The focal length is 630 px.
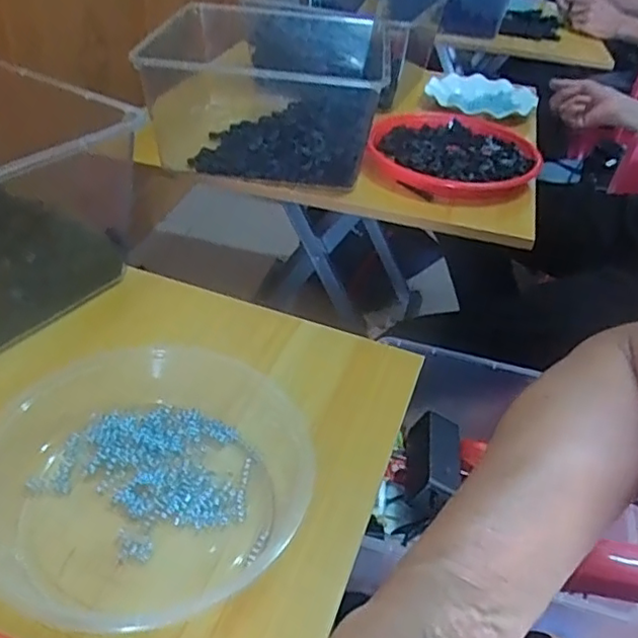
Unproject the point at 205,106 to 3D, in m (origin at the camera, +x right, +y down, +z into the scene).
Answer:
(-0.177, -0.330, 0.975)

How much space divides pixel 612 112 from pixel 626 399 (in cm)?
82.7

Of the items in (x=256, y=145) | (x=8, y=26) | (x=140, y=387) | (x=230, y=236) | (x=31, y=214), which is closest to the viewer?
(x=140, y=387)

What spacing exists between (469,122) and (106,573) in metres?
0.82

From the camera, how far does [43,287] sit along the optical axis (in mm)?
498

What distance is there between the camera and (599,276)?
84.9 cm

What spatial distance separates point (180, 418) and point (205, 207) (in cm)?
118.9

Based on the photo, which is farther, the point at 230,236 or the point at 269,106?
the point at 230,236

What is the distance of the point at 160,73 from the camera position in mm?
713

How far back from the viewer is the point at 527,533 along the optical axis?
28.7 centimetres

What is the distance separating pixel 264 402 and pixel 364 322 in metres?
0.96

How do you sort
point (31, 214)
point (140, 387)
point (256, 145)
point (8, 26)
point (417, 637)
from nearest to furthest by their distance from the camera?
point (417, 637), point (140, 387), point (31, 214), point (256, 145), point (8, 26)

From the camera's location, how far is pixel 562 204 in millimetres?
896

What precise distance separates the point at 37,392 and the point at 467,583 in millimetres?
281

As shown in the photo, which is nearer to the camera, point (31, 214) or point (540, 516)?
point (540, 516)

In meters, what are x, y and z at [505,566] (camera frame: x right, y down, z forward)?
(0.082, 0.109, 0.276)

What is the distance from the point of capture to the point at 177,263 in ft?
5.13

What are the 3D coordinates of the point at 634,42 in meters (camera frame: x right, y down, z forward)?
(0.801, -0.704, 1.592)

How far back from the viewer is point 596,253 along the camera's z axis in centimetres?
88.5

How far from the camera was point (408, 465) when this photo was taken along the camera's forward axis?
83.8cm

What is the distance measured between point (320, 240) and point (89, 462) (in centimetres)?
67.7

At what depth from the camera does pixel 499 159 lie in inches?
34.01

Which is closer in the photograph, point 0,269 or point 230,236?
point 0,269
